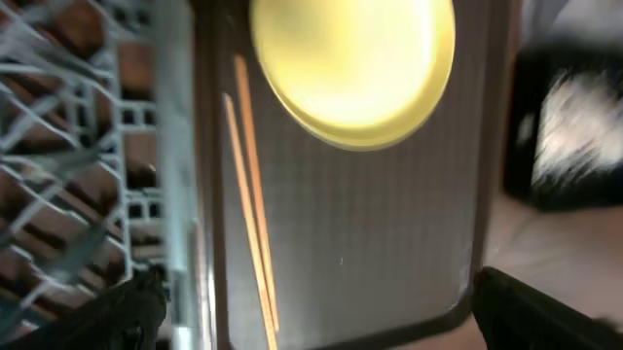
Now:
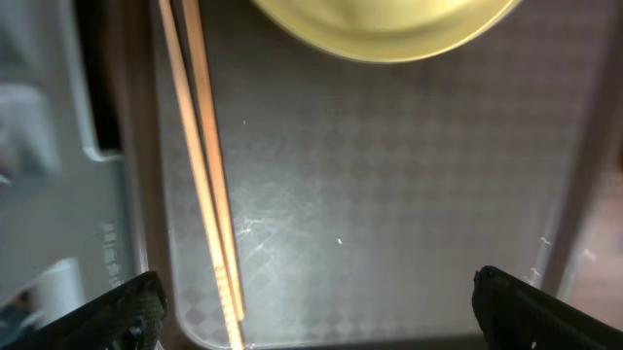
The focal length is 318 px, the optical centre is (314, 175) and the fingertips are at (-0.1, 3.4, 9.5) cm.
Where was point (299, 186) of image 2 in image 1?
[313, 225]
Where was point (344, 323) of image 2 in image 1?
[345, 325]
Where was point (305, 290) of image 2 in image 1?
[318, 302]
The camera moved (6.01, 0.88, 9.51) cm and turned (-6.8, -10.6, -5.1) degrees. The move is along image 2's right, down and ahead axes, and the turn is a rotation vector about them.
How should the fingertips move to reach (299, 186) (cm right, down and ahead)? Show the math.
In image 1: (313, 225)
Lens distortion: small
With the camera's turn undone = (313, 225) rotated by (6.8, 10.6, 5.1) degrees = (369, 190)
Shift in x = 369 - 299 = 70 px
Pixels from centre = 369 - 314 = 55 px
Depth = (focal length × move right - pixels from centre × move ahead) / shift = (318 × 6.01 - 55 × 9.51) / 70 = (1911.18 - 523.05) / 70 = 1388.13 / 70 = 19.8 cm
Right of the camera = (x - centre x) × depth / focal length = (299 - 314) × 19.8 / 318 = -0.9 cm
Down from the camera = (y - centre y) × depth / focal length = (186 - 175) × 19.8 / 318 = 0.7 cm
Offset = (right, down, depth) - fingertips = (-0.9, 0.7, 19.8) - (-0.1, 3.4, 9.5) = (-0.8, -2.7, 10.3) cm
Would the fingertips close on that exact spot? no
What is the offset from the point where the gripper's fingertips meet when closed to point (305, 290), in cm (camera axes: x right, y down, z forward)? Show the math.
In image 1: (318, 302)
Lens distortion: small
With the camera's turn undone = (318, 302) rotated by (6.8, 10.6, 5.1) degrees = (367, 264)
Shift in x = 367 - 305 = 62 px
Pixels from centre = 367 - 314 = 53 px
Depth = (focal length × move right - pixels from centre × move ahead) / shift = (318 × 6.01 - 53 × 9.51) / 62 = (1911.18 - 504.03) / 62 = 1407.15 / 62 = 22.7 cm
Right of the camera = (x - centre x) × depth / focal length = (305 - 314) × 22.7 / 318 = -0.6 cm
Down from the camera = (y - centre y) × depth / focal length = (290 - 175) × 22.7 / 318 = 8.2 cm
Offset = (right, down, depth) - fingertips = (-0.6, 8.2, 22.7) - (-0.1, 3.4, 9.5) = (-0.5, 4.8, 13.2) cm
Would the fingertips close on that exact spot? no
